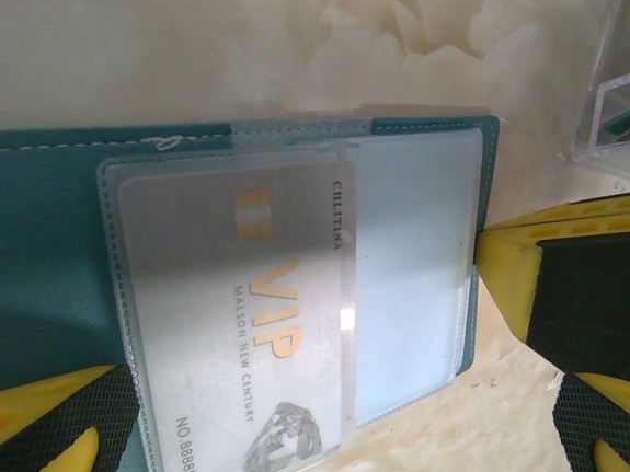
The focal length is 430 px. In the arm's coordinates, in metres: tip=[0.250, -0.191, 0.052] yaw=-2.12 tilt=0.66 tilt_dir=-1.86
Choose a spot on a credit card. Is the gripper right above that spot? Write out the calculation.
Credit card: pixel (236, 330)
Going straight down, the gripper lands at: (276, 331)
Gap right in the picture ≈ -0.011 m
Gap up in the picture ≈ 0.004 m
Picture right, in the arm's axes = (cos(yaw), sin(yaw)) = (cos(-2.12), sin(-2.12)) = (-0.522, -0.853)
Picture up, in the arm's axes = (-sin(yaw), cos(yaw)) = (0.853, -0.522)
Move = gap right × picture right + gap up × picture up = -0.011 × (-0.522, -0.853) + 0.004 × (0.853, -0.522) = (0.009, 0.007) m
New position = tip + move = (0.250, -0.191) + (0.009, 0.007) = (0.259, -0.184) m
Length of the move = √(0.009² + 0.007²) = 0.011 m
Lined up (within 0.02 m)? 0.011 < 0.02, so yes
